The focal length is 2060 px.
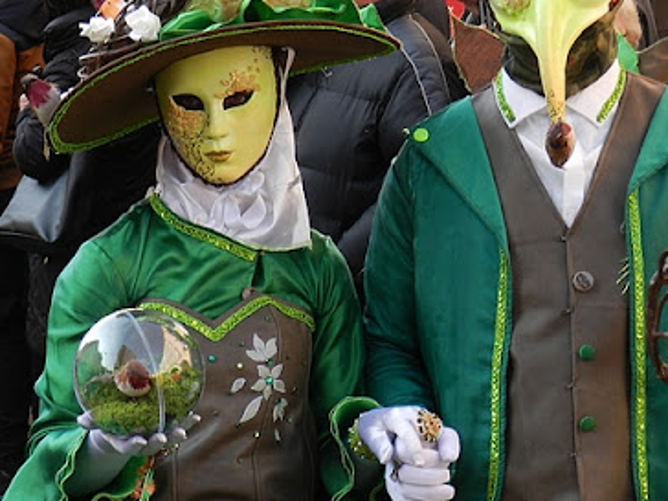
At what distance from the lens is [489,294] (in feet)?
11.5

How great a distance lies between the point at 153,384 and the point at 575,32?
93cm

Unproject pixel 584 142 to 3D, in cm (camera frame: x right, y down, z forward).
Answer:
(43, -19, 355)

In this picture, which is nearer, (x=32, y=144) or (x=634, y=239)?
(x=634, y=239)

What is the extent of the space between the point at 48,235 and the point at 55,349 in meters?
2.22

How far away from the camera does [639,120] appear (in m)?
3.57

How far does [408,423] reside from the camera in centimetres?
341

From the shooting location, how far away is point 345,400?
12.0 ft

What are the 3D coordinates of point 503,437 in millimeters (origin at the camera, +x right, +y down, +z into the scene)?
(287, 317, 3482)

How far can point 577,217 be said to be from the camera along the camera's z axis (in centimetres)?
351

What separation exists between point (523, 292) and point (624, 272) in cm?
18

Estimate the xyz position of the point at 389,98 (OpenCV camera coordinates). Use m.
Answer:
(0.15, -0.41, 5.56)

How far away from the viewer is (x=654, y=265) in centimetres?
345

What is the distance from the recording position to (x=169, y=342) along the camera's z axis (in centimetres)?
335

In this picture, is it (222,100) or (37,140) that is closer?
(222,100)

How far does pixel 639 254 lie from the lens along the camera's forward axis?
3.46 m

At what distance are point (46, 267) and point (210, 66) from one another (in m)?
2.59

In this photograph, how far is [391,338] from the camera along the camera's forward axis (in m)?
3.73

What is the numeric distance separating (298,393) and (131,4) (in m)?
0.79

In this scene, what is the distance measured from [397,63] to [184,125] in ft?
6.21
